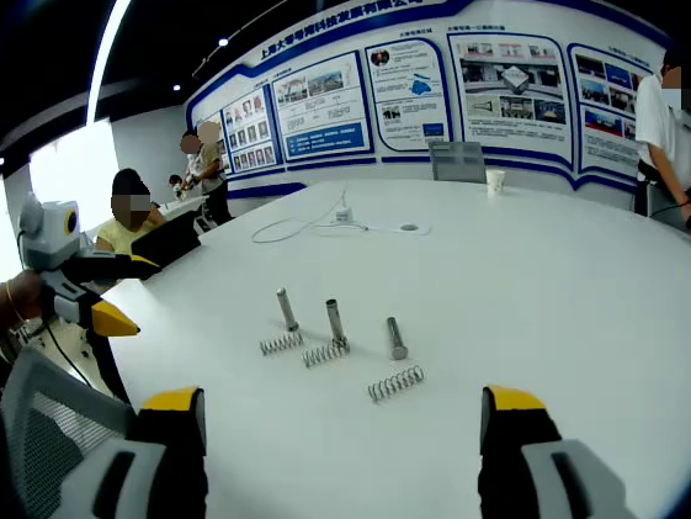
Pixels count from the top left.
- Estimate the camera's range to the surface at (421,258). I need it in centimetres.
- 44.0 centimetres.
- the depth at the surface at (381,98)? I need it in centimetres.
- 200.8 centimetres.
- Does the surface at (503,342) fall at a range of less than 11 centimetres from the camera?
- No.
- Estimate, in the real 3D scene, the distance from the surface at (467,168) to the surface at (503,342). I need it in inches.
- 71.1 inches.
